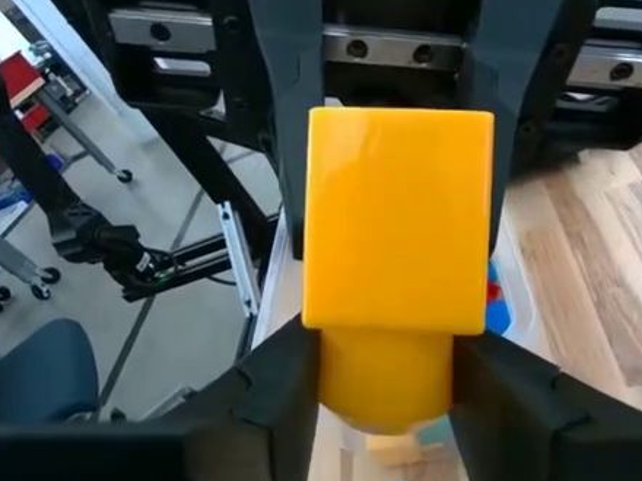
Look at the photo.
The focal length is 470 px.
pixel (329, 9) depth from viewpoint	14.2 cm.
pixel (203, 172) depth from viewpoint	59.8 cm.
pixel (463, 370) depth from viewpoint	8.8 cm.
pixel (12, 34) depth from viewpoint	406.7 cm.
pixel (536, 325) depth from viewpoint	40.6 cm.
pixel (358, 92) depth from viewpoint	16.5 cm.
